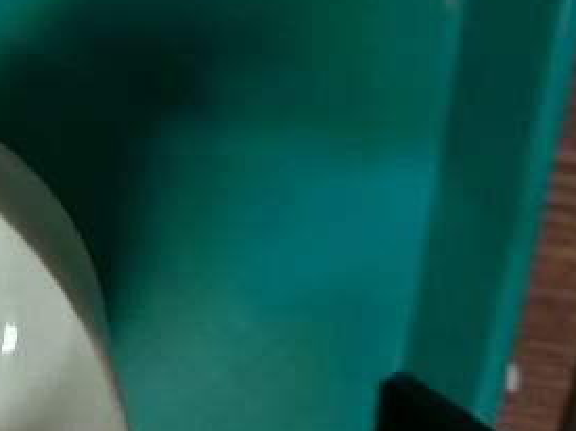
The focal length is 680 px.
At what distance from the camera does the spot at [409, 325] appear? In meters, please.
0.152 m.
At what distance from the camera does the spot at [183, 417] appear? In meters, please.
0.154 m.
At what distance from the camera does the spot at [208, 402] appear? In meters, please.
0.153 m.
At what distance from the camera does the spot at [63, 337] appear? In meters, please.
0.140 m.
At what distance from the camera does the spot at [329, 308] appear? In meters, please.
0.149 m.
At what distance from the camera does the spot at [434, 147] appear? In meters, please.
0.139 m.
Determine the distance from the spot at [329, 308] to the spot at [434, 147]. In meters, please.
0.039 m.
